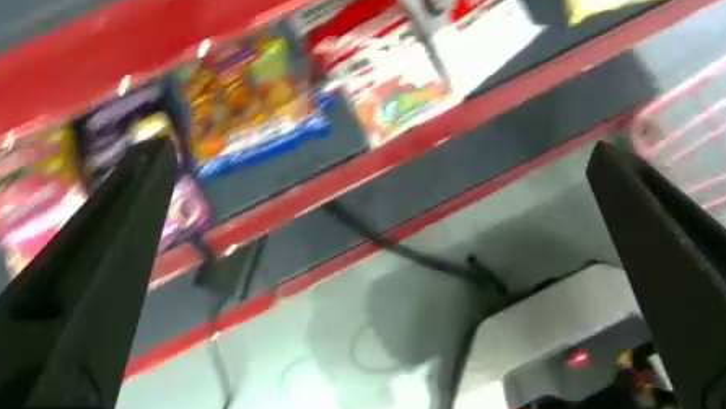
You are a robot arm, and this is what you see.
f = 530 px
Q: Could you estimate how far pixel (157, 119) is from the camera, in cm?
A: I'd estimate 61.2 cm.
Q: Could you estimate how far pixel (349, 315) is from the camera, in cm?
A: I'd estimate 105.9 cm.
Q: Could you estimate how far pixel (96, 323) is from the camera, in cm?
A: I'd estimate 8.3 cm.
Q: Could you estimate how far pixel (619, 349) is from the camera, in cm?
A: I'd estimate 86.3 cm.
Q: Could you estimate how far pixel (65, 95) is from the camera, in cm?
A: I'd estimate 25.1 cm.
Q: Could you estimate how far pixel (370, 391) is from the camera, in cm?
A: I'd estimate 105.3 cm.
